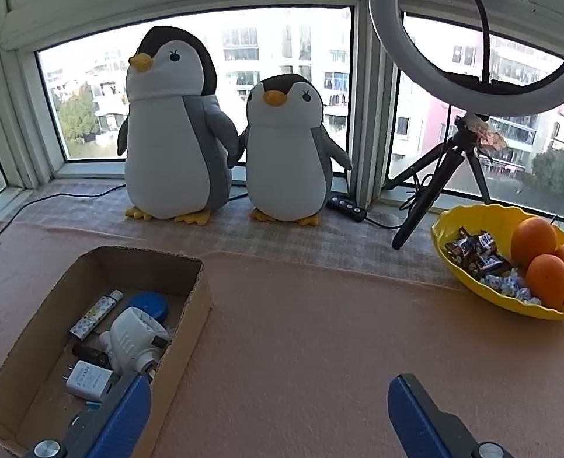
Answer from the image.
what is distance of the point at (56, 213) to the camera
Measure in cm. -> 60.4 centimeters
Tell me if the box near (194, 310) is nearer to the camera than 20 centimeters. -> nope
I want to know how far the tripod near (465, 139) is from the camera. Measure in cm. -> 41.4 centimeters
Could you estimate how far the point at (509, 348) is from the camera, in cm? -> 34.2 centimeters
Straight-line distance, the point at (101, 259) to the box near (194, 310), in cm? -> 16.2 centimeters
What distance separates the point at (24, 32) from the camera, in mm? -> 481 millimeters
